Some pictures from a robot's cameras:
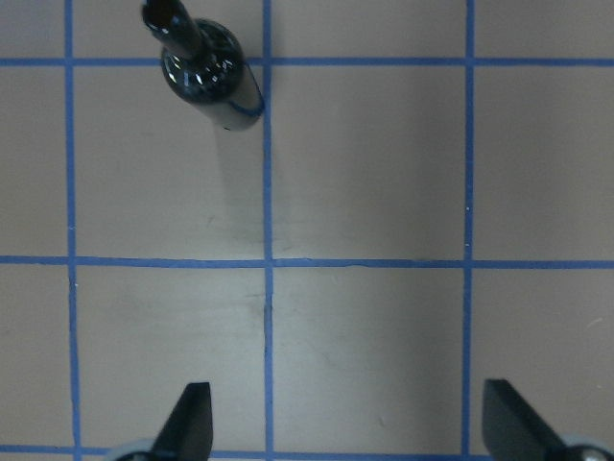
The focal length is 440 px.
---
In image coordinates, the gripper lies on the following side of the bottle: right.
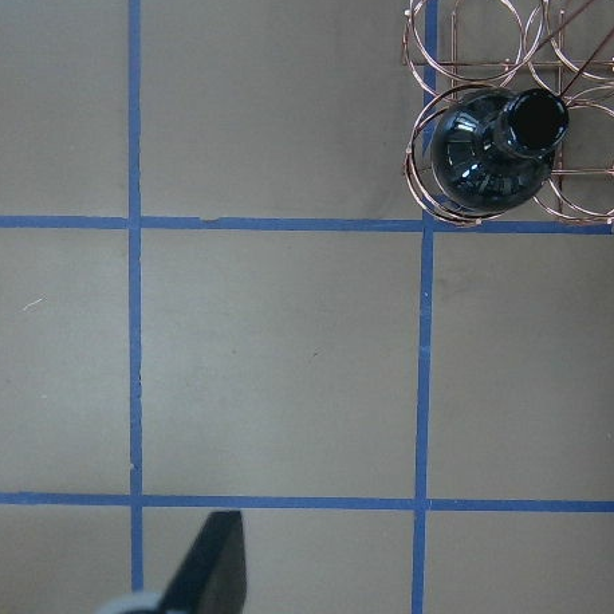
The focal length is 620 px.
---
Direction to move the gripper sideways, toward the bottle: right.
